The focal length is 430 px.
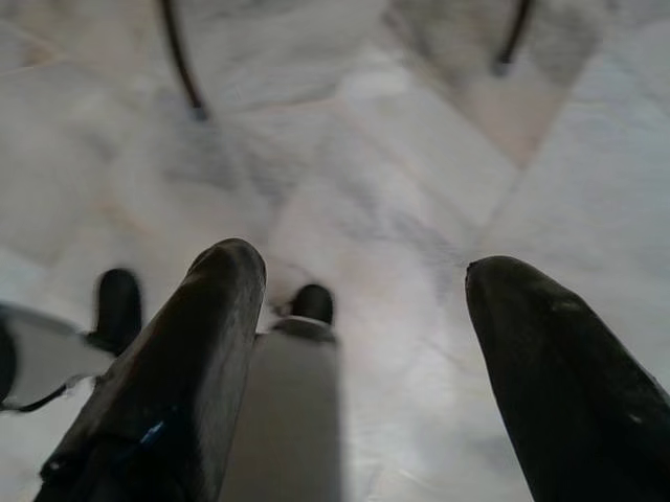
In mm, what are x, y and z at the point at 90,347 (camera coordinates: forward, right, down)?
(471, -271, 114)

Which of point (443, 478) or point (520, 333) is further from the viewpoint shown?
point (443, 478)

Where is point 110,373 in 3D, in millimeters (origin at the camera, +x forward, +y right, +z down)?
(65, -35, 20)

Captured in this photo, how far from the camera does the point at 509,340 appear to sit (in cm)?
7.8

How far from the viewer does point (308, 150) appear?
2.084 feet

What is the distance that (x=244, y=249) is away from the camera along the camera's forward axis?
0.322ft

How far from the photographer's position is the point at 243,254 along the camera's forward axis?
0.309 feet

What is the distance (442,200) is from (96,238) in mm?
525

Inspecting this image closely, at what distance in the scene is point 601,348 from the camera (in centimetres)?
6.2

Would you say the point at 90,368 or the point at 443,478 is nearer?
the point at 90,368

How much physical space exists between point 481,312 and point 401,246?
1.785 feet

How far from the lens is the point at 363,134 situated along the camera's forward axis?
0.64 meters

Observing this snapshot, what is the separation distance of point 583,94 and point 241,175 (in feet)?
1.73

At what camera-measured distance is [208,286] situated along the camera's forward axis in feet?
0.25

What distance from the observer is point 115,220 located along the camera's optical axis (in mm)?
639

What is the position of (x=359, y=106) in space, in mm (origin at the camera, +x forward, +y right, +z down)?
(635, 40, -210)

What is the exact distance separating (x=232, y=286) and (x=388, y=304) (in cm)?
56.6

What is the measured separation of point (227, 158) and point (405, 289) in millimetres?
331

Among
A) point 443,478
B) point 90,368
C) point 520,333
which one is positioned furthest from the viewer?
point 443,478

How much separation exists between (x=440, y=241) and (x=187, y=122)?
420 mm

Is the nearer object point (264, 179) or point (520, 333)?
point (520, 333)

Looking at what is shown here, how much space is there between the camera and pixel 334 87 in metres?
0.64

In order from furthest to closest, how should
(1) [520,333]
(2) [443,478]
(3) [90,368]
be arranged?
(2) [443,478]
(3) [90,368]
(1) [520,333]
